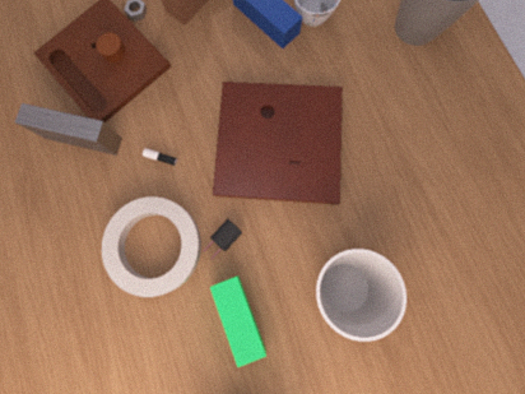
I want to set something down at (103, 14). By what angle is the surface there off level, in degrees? 0 degrees.
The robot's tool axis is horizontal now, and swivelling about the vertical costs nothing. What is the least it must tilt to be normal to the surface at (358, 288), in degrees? 90 degrees.
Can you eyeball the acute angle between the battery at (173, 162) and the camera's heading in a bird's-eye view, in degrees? 72 degrees.
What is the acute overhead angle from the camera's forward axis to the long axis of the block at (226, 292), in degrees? 21 degrees.
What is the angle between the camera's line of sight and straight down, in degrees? 8 degrees.
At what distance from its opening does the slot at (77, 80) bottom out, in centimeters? 1.2 cm.
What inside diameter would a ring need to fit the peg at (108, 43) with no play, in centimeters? 3.2 cm.
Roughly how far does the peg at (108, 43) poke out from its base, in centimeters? 2.0 cm.
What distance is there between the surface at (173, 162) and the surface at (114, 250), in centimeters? 12.7 cm.
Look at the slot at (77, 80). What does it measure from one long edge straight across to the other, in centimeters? 2.4 cm.
